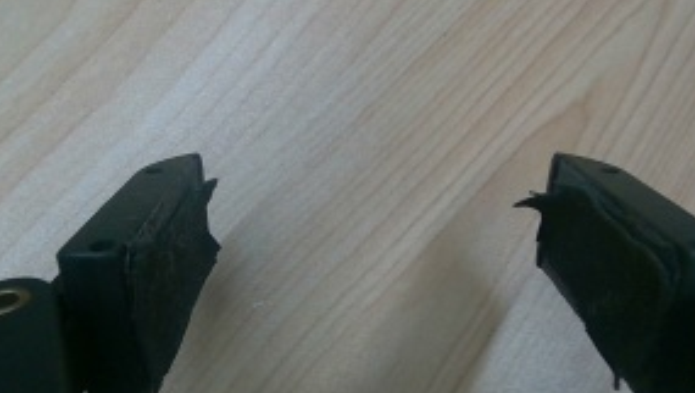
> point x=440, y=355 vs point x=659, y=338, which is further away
Point x=440, y=355.
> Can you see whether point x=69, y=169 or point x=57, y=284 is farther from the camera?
Point x=69, y=169.
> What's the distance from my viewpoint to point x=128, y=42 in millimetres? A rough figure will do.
126 mm.
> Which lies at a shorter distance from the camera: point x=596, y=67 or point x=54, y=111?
Point x=54, y=111.
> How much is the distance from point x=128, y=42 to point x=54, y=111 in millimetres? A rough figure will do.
24 mm.
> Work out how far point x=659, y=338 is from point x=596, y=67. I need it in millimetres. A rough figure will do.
91 mm.
